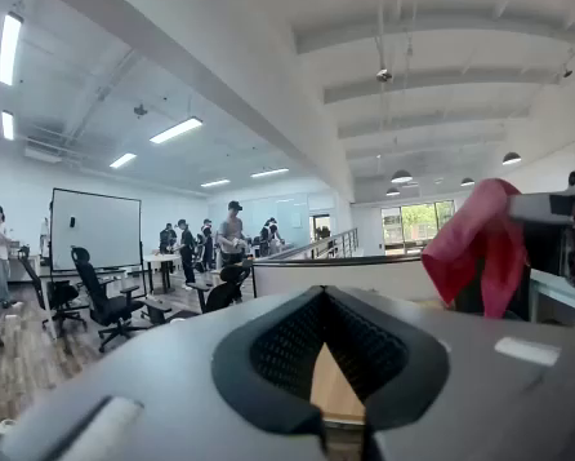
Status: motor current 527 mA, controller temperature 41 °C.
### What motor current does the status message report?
The reported motor current is 527 mA.

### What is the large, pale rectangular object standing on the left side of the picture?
It is a whiteboard with a dark frame.

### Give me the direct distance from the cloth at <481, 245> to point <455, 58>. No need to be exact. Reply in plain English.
roughly 14 ft

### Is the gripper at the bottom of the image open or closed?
It appears to be closed.

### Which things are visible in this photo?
The photo shows a gripper, a red cloth, a whiteboard, office chairs, desks, several people, ceiling lights and windows.

